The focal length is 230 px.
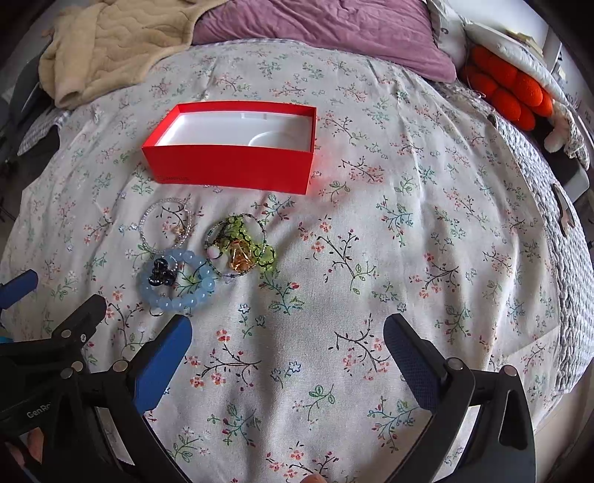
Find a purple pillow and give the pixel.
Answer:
[327,29]

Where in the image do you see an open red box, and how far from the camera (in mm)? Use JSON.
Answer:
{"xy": [230, 167], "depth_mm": 212}

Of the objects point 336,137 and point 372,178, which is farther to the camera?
point 336,137

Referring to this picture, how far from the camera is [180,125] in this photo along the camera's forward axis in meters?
0.234

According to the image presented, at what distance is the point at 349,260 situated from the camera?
20.5 centimetres

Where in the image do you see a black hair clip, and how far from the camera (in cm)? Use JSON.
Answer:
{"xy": [161, 275], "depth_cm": 18.2}

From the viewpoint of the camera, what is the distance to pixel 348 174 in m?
0.255

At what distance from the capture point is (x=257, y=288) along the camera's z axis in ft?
0.636

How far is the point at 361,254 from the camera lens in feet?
0.684

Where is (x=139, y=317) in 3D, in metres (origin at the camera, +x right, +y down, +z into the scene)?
(-0.136, 0.061, 0.168)

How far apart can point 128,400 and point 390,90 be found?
513 mm

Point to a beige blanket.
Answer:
(111, 48)

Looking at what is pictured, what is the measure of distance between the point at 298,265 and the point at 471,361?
197mm

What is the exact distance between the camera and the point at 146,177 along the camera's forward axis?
236 millimetres

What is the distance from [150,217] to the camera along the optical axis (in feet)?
0.712

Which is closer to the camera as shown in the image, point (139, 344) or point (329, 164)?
point (139, 344)

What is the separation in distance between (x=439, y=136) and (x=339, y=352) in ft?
1.249

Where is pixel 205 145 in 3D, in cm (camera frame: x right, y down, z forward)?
(-8.0, -9.8, 18.7)

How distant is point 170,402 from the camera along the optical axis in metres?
0.138

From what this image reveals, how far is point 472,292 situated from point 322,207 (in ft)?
0.614
